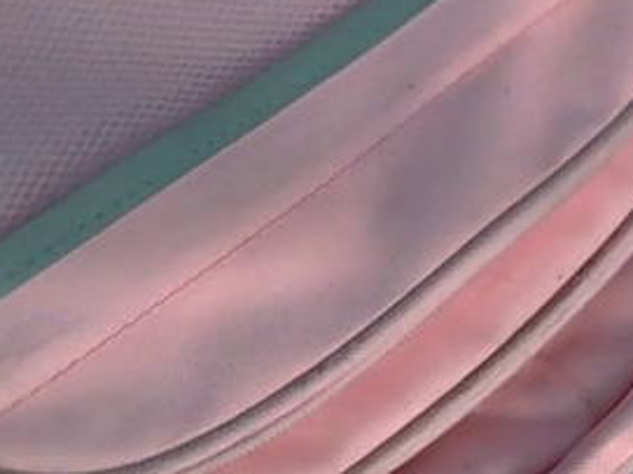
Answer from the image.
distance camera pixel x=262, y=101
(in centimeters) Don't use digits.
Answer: twenty centimetres
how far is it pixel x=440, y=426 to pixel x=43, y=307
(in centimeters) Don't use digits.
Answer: nine centimetres
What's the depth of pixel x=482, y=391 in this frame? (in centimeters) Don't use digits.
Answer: twenty-one centimetres
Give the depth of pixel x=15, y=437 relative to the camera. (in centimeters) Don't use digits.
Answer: nineteen centimetres
